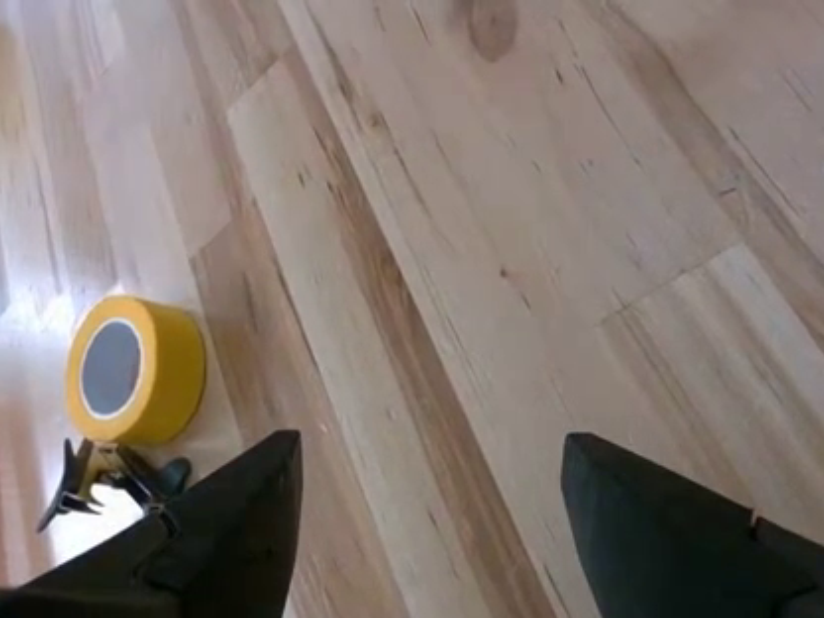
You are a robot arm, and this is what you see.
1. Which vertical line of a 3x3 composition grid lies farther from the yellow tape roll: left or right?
right
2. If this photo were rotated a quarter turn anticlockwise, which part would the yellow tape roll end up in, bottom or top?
bottom
